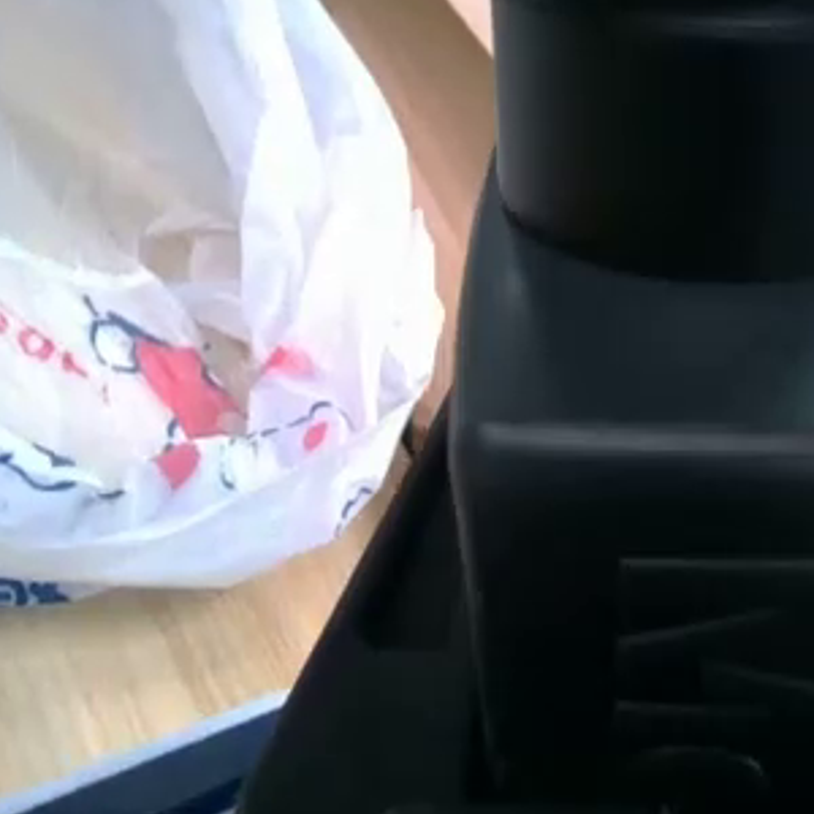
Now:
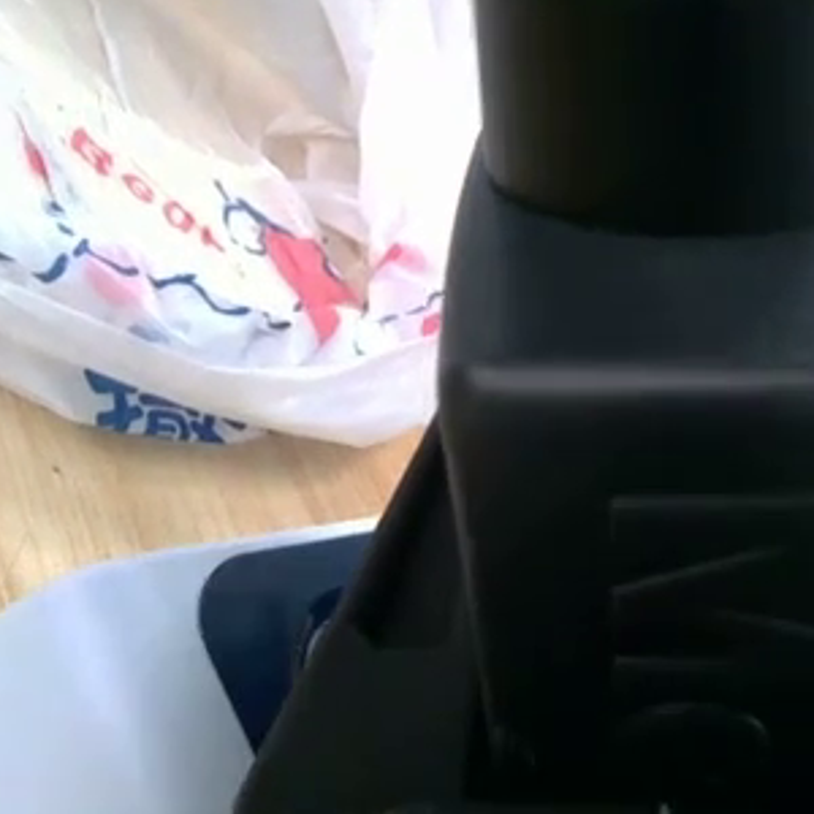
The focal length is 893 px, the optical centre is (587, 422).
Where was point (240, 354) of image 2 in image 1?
[67, 528]
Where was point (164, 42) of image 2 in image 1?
[30, 149]
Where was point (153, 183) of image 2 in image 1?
[7, 310]
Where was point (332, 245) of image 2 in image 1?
[215, 349]
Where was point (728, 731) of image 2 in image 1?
on the gripper
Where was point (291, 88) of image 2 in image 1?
[170, 188]
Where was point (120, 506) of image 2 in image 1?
out of view
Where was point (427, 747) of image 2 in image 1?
on the gripper
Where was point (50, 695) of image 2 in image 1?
out of view
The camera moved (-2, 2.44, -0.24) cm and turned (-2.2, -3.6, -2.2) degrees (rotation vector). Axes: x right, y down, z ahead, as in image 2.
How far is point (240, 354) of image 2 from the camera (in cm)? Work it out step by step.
In image 1: (67, 528)
Lens distortion: small
Corrected for the turn = (67, 528) rotated by (2.2, 3.6, 2.2) degrees = (138, 472)
Shift in y = 472 − 354 = 118 px
Pixels from centre = 472 − 422 = 50 px
Depth = (focal length × move down − pixels from centre × move ahead) / shift = (893 × 2.44 − 50 × (-0.24)) / 118 = (2178.92 − (-12)) / 118 = 2190.92 / 118 = 18.6 cm
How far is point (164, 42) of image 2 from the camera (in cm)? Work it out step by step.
In image 1: (30, 149)
Lens distortion: small
Corrected for the turn = (30, 149) rotated by (2.2, 3.6, 2.2) degrees = (110, 102)
Shift in y = 102 − 42 = 60 px
Pixels from centre = 102 − 422 = -320 px
Depth = (focal length × move down − pixels from centre × move ahead) / shift = (893 × 2.44 − (-320) × (-0.24)) / 60 = (2178.92 − 76.8) / 60 = 2102.12 / 60 = 35.0 cm
